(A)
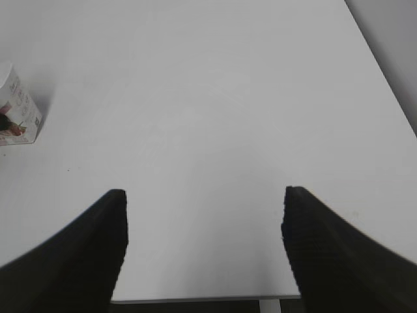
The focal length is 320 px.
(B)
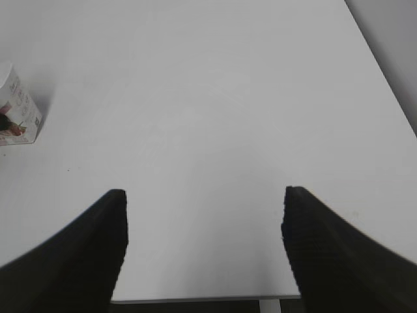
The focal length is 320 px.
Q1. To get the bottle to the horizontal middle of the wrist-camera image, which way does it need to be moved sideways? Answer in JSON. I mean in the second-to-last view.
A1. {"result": "right"}

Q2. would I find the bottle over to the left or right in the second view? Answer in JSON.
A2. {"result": "left"}

